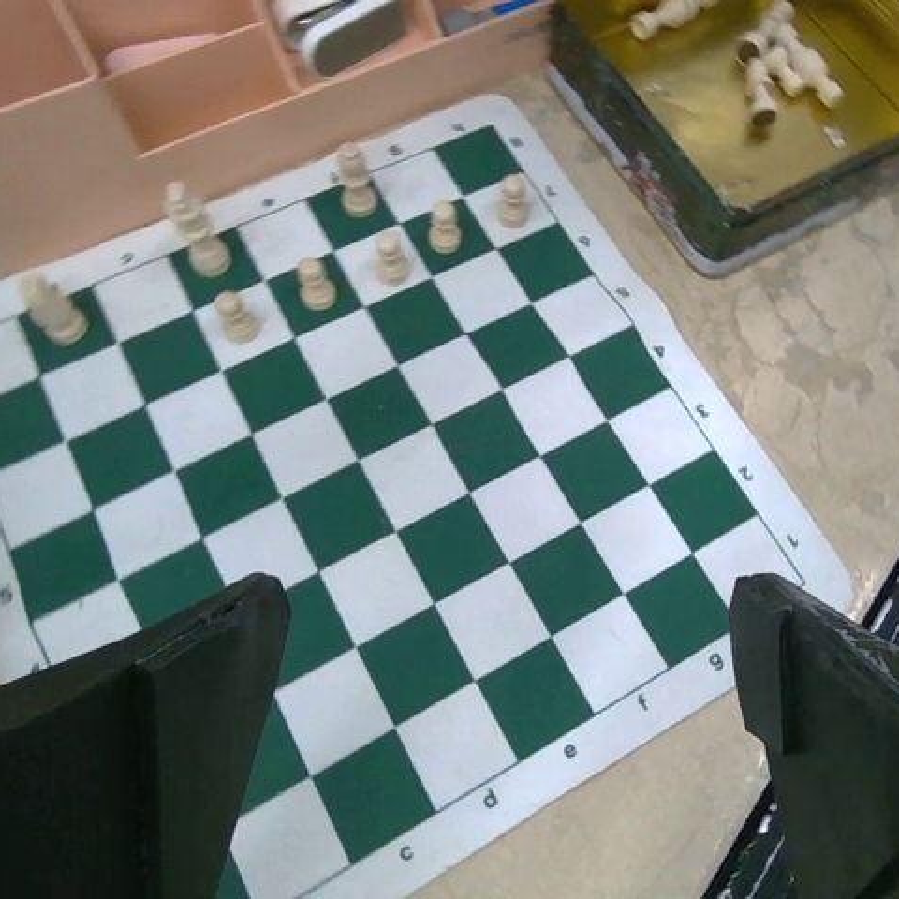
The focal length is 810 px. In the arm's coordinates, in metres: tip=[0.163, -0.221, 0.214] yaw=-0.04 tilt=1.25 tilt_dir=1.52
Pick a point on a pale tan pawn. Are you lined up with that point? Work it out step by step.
Pale tan pawn: pixel (55, 313)
Where the gripper would land, going straight down: (513, 714)
Error right in the picture ≈ -0.212 m
Error up in the picture ≈ 0.168 m
Picture right, in the arm's axes = (cos(yaw), sin(yaw)) = (cos(-0.04), sin(-0.04)) = (0.999, -0.040)
Picture up, in the arm's axes = (-sin(yaw), cos(yaw)) = (0.040, 0.999)
Move = error right * picture right + error up * picture up = -0.212 * (0.999, -0.040) + 0.168 * (0.040, 0.999) = (-0.205, 0.176) m
Target = tip + move = (0.163, -0.221) + (-0.205, 0.176) = (-0.042, -0.045) m
Length of the move = sqrt((-0.205)^2 + 0.176^2) = 0.270 m
Lined up (within 0.02 m)? 0.270 >= 0.02, so no
